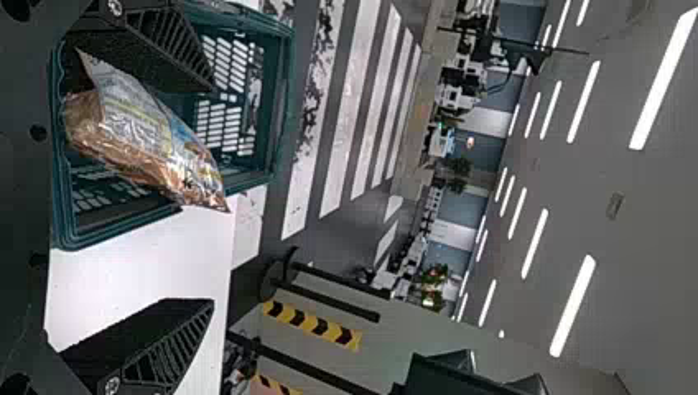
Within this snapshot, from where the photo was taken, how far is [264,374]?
9.334 feet

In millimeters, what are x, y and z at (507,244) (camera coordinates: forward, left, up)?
(8277, -3690, -1132)

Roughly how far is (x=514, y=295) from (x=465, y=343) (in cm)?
422.6

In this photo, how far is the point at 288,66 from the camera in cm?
47.0

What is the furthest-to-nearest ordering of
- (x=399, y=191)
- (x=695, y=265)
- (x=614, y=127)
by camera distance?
(x=399, y=191)
(x=614, y=127)
(x=695, y=265)

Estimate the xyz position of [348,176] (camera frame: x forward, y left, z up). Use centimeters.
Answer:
(397.8, 1.1, 21.1)

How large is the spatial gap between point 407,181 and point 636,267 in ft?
14.197

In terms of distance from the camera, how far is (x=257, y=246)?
2.456m

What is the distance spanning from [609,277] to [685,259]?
0.954m

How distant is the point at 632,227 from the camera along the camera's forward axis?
3.117m

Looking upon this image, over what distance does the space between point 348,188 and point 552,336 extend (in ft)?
9.806

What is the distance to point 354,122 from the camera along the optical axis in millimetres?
3682

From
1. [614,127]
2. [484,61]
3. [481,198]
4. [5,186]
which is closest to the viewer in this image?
[5,186]

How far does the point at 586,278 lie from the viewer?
3693 mm

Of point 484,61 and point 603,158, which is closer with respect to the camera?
point 603,158

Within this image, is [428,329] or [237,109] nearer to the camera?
[237,109]

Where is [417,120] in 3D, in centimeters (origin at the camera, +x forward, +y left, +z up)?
(706.0, -134.7, 148.3)

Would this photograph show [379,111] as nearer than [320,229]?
No

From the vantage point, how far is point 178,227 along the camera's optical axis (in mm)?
576

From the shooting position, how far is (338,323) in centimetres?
273.4

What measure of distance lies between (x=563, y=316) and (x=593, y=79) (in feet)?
12.082

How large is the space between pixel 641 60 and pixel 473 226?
10.467 m

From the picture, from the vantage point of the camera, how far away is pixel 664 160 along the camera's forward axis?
293.4 centimetres
